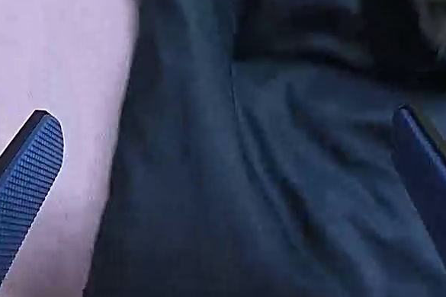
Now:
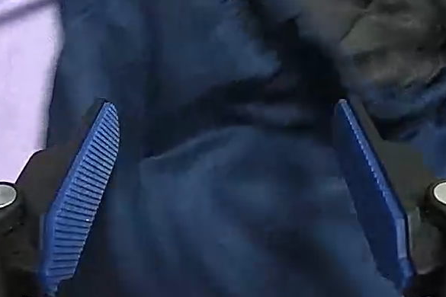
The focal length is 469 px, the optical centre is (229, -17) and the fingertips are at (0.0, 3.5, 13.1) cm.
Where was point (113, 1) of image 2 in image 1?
out of view
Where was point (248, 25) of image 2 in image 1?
out of view
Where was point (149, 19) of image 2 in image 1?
out of view
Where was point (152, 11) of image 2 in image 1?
out of view
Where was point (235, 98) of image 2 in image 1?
[317, 27]
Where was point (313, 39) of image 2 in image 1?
out of view
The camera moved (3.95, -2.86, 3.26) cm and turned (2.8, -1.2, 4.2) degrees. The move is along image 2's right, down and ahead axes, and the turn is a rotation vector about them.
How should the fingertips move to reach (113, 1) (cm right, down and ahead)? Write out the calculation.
Match in image 1: out of view, so can't triangulate
Estimated depth ≈ 18.6 cm
Right of the camera = (x - centre x) · depth / focal length = (113 - 229) · 18.6 / 469 = -4.6 cm
Down from the camera = (y - centre y) · depth / focal length = (1 - (-17)) · 18.6 / 469 = 0.7 cm
Offset = (right, down, depth) - fingertips = (-4.6, 0.7, 18.6) - (0.0, 3.5, 13.1) = (-4.6, -2.8, 5.5) cm
If I closed now, would that point be between the fingertips? no
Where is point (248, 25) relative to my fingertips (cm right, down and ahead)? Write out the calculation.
Match in image 1: out of view, so can't triangulate
Estimated depth ≈ 17.0 cm
Right of the camera = (x - centre x) · depth / focal length = (248 - 229) · 17.0 / 469 = 0.7 cm
Down from the camera = (y - centre y) · depth / focal length = (25 - (-17)) · 17.0 / 469 = 1.5 cm
Offset = (right, down, depth) - fingertips = (0.7, 1.5, 17.0) - (0.0, 3.5, 13.1) = (0.7, -2.0, 3.9) cm
If I closed now, would that point be between the fingertips? no
